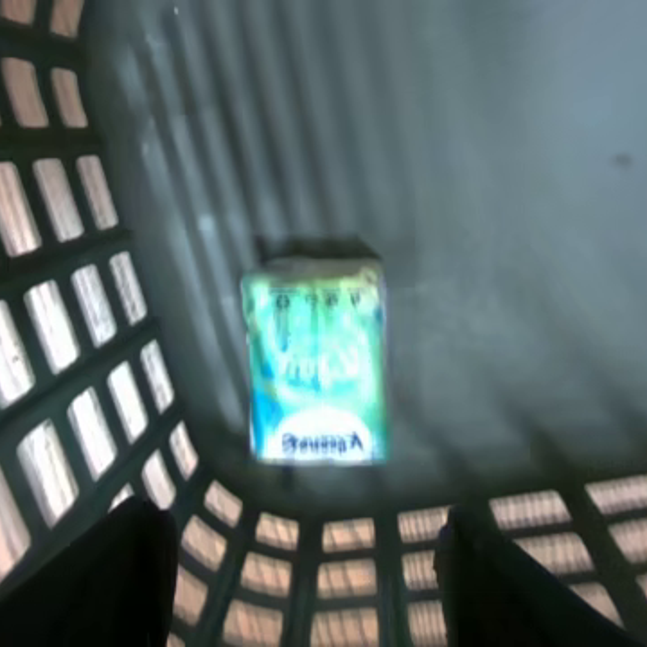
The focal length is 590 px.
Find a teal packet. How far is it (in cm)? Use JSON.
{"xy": [313, 299], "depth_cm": 20.4}
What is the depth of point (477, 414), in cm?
23.7
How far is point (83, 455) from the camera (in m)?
0.174
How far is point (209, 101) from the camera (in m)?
0.216
